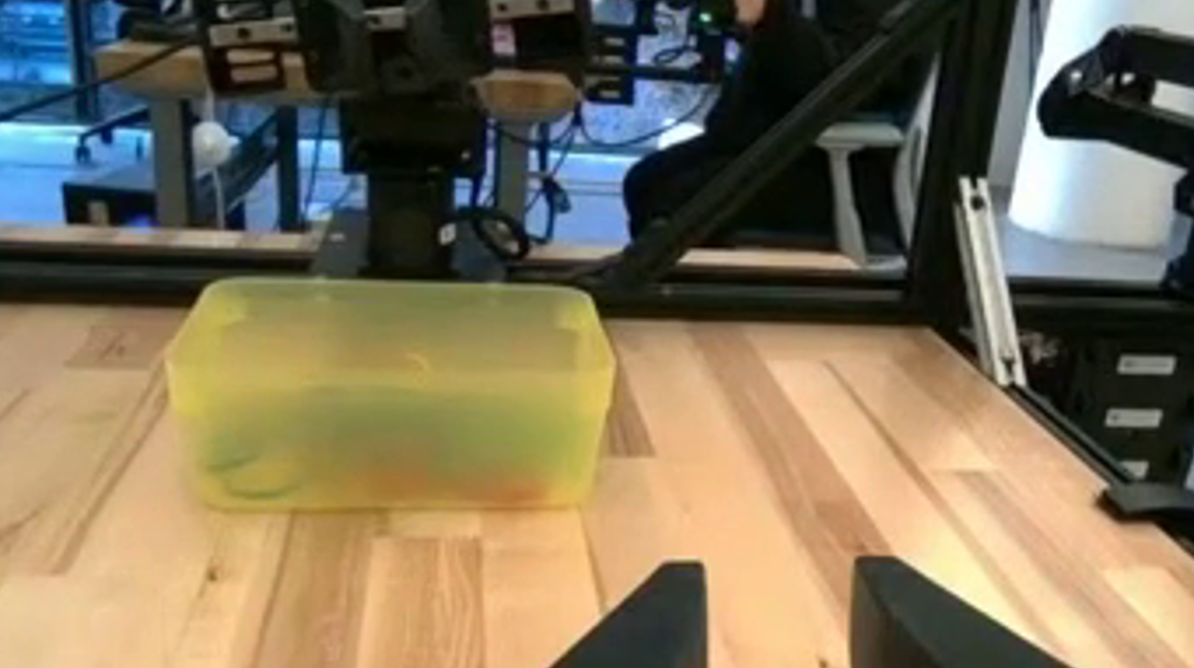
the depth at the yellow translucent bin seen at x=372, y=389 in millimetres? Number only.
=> 467
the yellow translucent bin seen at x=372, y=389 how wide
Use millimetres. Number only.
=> 177
